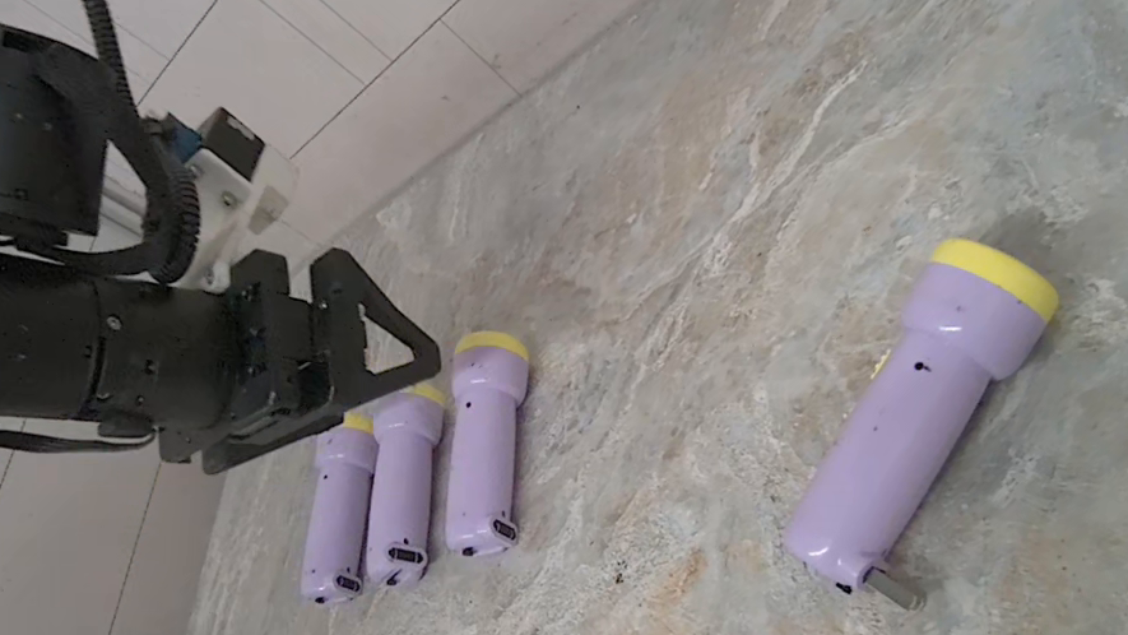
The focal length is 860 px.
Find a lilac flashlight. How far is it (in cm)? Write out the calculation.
Position in the image: (493, 364)
Endpoints: (479, 555), (493, 332)
Size in the image = sqrt((493 - 479)^2 + (555 - 332)^2) = 223 px
True size: about 12.9 cm
Distance from the camera = focal length * true size / size in the image = 860 * 12.9 / 223 = 49.7 cm
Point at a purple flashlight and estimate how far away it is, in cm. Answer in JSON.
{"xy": [978, 315], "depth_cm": 29.5}
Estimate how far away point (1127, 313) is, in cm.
29.8
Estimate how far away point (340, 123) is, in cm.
74.7
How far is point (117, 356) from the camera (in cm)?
33.6
